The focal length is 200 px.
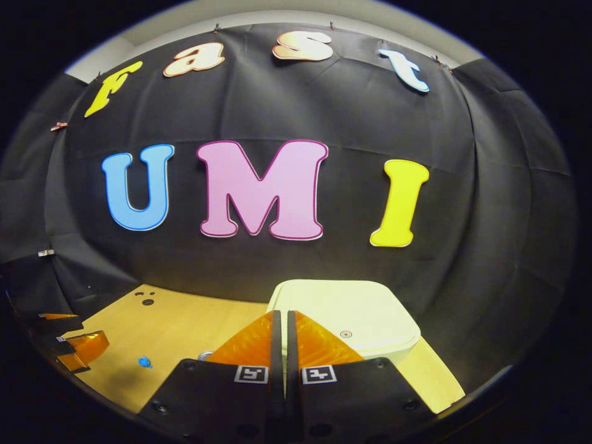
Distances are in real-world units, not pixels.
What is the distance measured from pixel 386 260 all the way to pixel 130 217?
0.85 metres

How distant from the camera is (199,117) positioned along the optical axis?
0.44m

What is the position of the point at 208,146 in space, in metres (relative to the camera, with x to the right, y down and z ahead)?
(-0.235, -0.238, 0.466)

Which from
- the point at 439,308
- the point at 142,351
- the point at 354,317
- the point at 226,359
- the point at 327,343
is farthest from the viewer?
the point at 439,308

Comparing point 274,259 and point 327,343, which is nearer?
point 327,343

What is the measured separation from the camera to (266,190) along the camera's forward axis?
1.683 ft

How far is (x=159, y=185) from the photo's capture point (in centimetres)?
47.7

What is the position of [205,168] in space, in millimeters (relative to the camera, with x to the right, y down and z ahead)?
(-249, -172, 486)

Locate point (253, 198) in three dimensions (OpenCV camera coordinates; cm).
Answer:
(-11.3, -7.1, 51.8)

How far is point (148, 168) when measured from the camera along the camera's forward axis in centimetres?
44.6

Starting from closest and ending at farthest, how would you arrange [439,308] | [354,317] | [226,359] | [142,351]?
[226,359] < [354,317] < [142,351] < [439,308]

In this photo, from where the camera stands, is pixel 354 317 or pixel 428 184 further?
pixel 428 184

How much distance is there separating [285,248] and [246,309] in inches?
12.89

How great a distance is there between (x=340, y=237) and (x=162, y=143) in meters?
0.62

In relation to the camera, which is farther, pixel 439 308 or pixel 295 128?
pixel 439 308

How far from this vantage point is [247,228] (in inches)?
21.40

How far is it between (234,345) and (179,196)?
1.791ft

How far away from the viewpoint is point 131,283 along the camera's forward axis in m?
0.63

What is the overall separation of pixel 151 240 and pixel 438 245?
1.01 m

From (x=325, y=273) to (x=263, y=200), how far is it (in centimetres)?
31.9

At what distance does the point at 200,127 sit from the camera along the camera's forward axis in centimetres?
44.9

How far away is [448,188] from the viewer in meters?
0.51

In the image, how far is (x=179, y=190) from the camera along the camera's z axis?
0.50 meters
